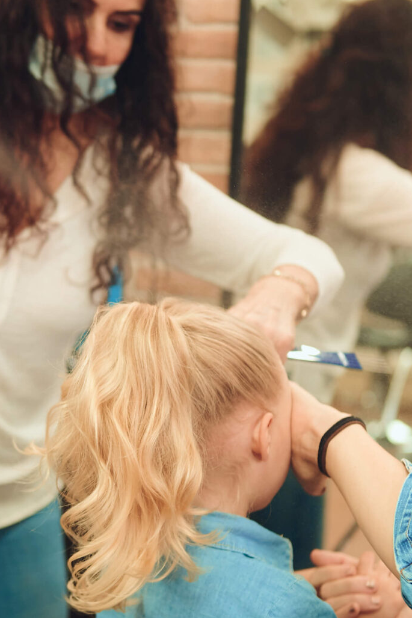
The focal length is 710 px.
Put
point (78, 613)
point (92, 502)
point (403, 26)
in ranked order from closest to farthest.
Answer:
point (92, 502) < point (403, 26) < point (78, 613)

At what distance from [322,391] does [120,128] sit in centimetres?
58

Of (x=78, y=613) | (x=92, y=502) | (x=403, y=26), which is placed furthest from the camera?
(x=78, y=613)

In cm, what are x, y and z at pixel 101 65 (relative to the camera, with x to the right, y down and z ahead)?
(-18, -41, 119)

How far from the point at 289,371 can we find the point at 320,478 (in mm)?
227

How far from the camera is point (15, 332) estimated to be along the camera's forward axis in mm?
1200

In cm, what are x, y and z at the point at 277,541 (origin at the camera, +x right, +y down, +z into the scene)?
(10, 32, 99)

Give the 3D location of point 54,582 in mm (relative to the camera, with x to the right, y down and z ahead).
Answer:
(-294, 532, 1354)

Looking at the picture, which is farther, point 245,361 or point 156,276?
point 156,276

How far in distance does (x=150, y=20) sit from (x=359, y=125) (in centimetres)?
40

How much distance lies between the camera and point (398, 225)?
1.24 m

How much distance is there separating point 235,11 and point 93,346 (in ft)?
2.32

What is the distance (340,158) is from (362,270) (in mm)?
199

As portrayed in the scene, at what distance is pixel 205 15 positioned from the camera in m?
1.27

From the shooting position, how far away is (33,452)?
1073 millimetres

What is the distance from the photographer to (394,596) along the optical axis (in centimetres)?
108

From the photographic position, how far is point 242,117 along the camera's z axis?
4.20 feet

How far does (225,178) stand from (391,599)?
0.75 meters

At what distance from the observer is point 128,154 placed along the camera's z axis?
1274 millimetres

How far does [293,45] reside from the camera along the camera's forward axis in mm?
1235

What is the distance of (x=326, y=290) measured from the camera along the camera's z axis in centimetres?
123

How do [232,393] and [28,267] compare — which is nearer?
[232,393]

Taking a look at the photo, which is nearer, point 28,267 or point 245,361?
point 245,361
